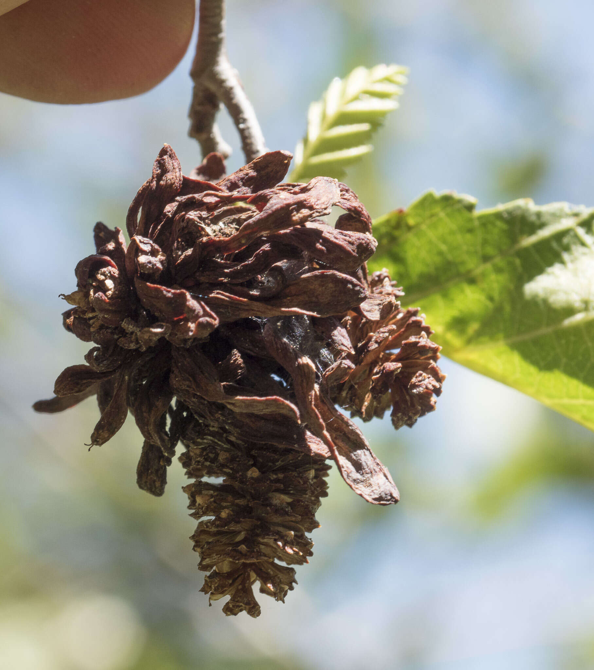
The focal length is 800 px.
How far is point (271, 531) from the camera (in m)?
0.062
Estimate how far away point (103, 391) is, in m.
0.067
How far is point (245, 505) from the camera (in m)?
0.063
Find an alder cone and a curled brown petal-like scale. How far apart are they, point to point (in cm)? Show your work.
Alder cone: at (245, 356), depth ≈ 6.2 cm
Curled brown petal-like scale: at (357, 458), depth ≈ 6.0 cm
Difference in the image plane ≈ 1.1 cm
Depth difference = 6.2 - 6.0 = 0.2 cm
Straight-line distance = √(difference in the image plane² + depth difference²) = √(1.1² + 0.2²) = 1.1 cm
